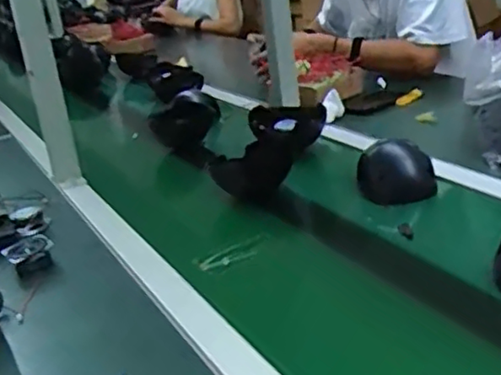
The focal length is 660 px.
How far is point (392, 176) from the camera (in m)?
0.909
